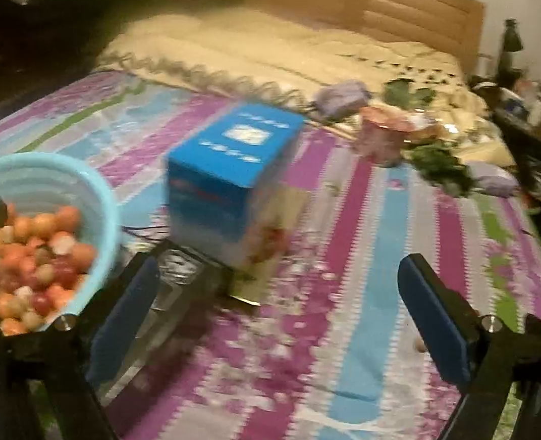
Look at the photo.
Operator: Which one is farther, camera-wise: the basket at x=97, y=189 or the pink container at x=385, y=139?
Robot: pink container
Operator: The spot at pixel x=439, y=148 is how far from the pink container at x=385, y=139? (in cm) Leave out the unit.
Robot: 15.9
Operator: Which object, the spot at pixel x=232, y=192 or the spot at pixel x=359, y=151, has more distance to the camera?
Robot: spot at pixel x=359, y=151
